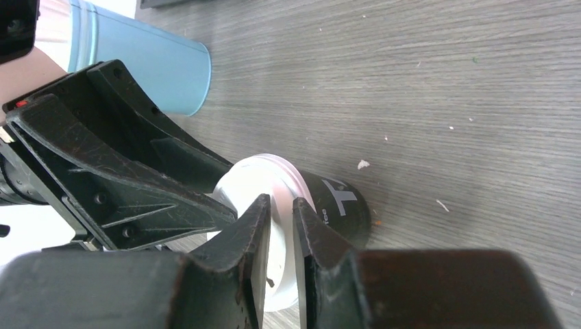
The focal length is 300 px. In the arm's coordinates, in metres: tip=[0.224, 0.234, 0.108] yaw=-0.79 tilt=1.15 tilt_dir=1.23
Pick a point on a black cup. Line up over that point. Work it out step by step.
Black cup: at (342, 208)
Where the gripper would land: (283, 204)
Error right in the picture ≈ -0.005 m, after correcting for the viewing angle (in raw pixels, the point is right of the landing spot)
Error up in the picture ≈ -0.005 m
Picture right, in the arm's axes = (cos(yaw), sin(yaw)) = (cos(-0.79), sin(-0.79)) = (0.704, -0.710)
Picture up, in the arm's axes = (-sin(yaw), cos(yaw)) = (0.710, 0.704)
Move = error right · picture right + error up · picture up = -0.005 · (0.704, -0.710) + (-0.005) · (0.710, 0.704) = (-0.007, 0.000) m
Goal = tip + move = (0.224, 0.234) + (-0.007, 0.000) = (0.217, 0.234) m
Length of the move = √((-0.007)² + 0.000²) = 0.007 m
Lined up already (within 0.02 m)? 0.007 < 0.02, so yes
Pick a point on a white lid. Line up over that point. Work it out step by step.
White lid: at (263, 174)
Where the gripper would land: (283, 204)
Error right in the picture ≈ -0.014 m
Error up in the picture ≈ 0.015 m
Picture right, in the arm's axes = (cos(yaw), sin(yaw)) = (cos(-0.79), sin(-0.79)) = (0.704, -0.710)
Picture up, in the arm's axes = (-sin(yaw), cos(yaw)) = (0.710, 0.704)
Move = error right · picture right + error up · picture up = -0.014 · (0.704, -0.710) + 0.015 · (0.710, 0.704) = (0.001, 0.020) m
Goal = tip + move = (0.224, 0.234) + (0.001, 0.020) = (0.225, 0.254) m
Length of the move = √(0.001² + 0.020²) = 0.02002 m
Lined up already (within 0.02 m)? 0.02002 ≥ 0.02, so no
